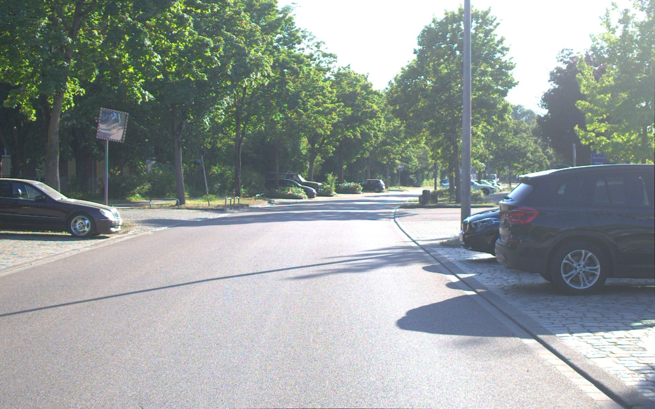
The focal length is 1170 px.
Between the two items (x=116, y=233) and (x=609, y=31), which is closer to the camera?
(x=116, y=233)

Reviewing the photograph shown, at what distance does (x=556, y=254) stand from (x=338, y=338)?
484cm

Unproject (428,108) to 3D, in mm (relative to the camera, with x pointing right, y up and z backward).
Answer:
(5471, 4865, -62082)

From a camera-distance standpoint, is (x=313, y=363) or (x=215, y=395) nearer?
(x=215, y=395)

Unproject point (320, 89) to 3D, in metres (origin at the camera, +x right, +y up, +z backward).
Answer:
(-0.30, 6.86, -72.72)

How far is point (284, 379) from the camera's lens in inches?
351

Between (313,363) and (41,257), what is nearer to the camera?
(313,363)

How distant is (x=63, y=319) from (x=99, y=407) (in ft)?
17.3

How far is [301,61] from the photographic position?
69459 mm

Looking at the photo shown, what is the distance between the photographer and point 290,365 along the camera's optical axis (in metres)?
9.58

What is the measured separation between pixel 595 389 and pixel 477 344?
2193 mm

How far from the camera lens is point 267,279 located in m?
17.3

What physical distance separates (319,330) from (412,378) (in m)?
2.75

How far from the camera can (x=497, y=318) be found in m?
12.8

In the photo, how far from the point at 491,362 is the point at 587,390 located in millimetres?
1317

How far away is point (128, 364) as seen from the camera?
9524 millimetres

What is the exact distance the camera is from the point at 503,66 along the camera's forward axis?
62.2 m

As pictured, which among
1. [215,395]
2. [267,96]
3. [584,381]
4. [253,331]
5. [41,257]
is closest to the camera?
[215,395]

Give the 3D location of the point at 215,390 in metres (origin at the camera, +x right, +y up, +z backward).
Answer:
(-0.79, -1.36, -8.45)

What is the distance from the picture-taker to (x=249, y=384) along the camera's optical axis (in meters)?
8.67

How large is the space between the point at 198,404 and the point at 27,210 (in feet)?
75.2

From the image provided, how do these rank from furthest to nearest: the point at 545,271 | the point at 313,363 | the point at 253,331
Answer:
1. the point at 545,271
2. the point at 253,331
3. the point at 313,363

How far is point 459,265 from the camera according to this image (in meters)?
19.8
